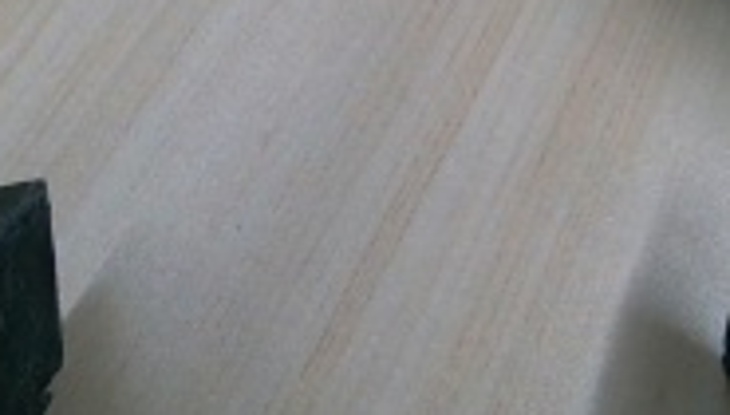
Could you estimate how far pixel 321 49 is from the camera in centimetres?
12.4

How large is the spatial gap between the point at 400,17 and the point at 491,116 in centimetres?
2.1

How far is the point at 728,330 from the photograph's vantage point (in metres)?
0.106

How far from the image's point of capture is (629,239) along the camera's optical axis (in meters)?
0.114

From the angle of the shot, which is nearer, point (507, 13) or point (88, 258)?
point (88, 258)

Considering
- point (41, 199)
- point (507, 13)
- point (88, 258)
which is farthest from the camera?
point (507, 13)

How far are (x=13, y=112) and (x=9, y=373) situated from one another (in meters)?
0.051

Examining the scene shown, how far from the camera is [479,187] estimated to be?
0.380 ft

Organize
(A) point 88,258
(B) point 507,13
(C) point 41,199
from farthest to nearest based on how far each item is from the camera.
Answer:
(B) point 507,13, (A) point 88,258, (C) point 41,199

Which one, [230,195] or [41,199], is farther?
[230,195]

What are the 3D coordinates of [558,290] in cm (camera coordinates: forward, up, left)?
(11.0, -1.0, -2.4)

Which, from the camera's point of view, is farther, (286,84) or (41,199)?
(286,84)

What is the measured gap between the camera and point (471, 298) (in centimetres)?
10.9

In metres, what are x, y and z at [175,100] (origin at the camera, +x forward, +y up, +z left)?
(0.119, 0.015, 0.027)

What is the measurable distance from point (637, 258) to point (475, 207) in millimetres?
22

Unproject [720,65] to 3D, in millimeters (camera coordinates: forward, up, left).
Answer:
(127, 21, -52)

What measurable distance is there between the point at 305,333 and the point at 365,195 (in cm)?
2.0

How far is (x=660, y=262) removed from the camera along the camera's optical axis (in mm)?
113

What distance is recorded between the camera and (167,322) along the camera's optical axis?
4.14 inches

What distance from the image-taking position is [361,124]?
0.390ft

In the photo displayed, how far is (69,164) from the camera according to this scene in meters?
0.114

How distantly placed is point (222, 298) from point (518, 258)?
0.125ft
